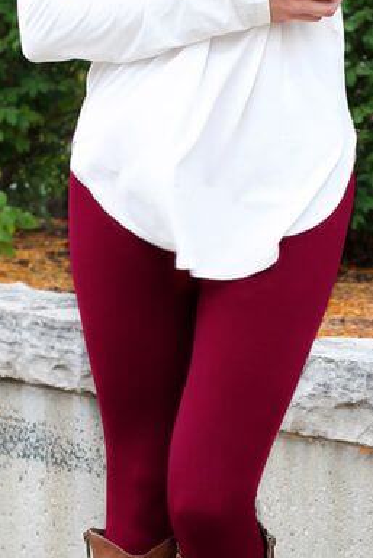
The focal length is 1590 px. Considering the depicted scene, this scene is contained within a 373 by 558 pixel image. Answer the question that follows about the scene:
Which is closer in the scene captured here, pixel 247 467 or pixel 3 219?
pixel 247 467

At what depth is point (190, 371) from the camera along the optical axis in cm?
257

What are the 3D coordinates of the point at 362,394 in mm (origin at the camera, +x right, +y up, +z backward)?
(401, -265, -3624)

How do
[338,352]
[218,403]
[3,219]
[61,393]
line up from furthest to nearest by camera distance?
[3,219]
[61,393]
[338,352]
[218,403]

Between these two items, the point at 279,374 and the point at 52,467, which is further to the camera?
the point at 52,467

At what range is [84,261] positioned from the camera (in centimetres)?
265

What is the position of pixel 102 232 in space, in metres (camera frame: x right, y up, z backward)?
(-0.14, 0.08, -2.61)

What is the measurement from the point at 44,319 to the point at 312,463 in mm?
932

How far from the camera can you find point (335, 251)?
2641 mm

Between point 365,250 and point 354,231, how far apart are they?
7.0 inches

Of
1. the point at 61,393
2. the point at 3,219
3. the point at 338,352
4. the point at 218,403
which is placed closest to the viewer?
the point at 218,403

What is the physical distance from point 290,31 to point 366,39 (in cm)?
391

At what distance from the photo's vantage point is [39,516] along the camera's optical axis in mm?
4434

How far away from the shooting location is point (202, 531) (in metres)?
2.58

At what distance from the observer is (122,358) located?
2642 mm

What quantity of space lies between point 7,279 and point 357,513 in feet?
9.24

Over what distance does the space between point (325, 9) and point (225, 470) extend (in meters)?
0.75

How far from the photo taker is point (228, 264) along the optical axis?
2500mm

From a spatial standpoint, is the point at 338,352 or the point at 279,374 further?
the point at 338,352

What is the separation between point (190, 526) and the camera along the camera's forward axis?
8.44ft

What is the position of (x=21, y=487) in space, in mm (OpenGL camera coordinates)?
(-466, -589, -4480)

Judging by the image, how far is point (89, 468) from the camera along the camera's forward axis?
4310 millimetres

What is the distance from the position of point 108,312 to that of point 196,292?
0.50 feet
